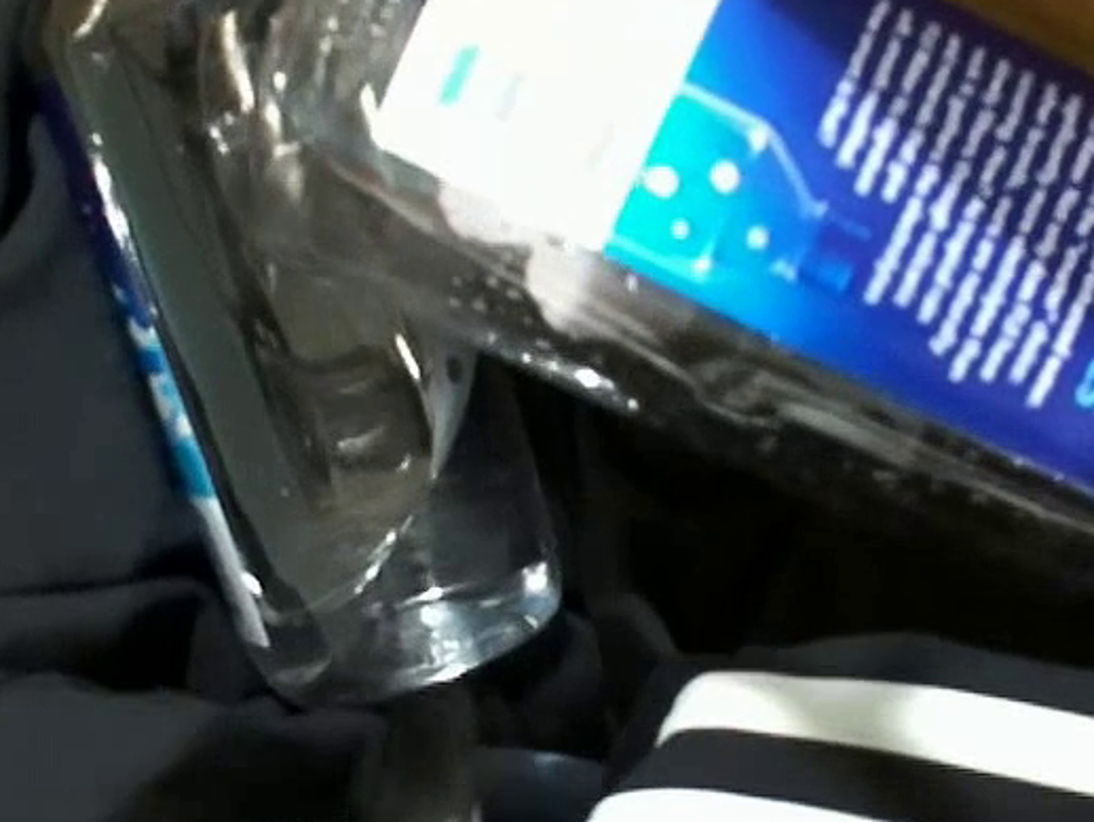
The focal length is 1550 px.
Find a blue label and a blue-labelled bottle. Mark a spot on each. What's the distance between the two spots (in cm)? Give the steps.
Blue label: pixel (945, 214), depth ≈ 18.5 cm
Blue-labelled bottle: pixel (860, 246), depth ≈ 18.4 cm
Difference across the image ≈ 1.1 cm
Depth difference = 18.5 - 18.4 = 0.1 cm
Distance = √(difference across the image² + depth difference²) = √(1.1² + 0.1²) = 1.1 cm
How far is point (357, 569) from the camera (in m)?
0.286
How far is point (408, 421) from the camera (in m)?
0.280
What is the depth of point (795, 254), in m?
0.183
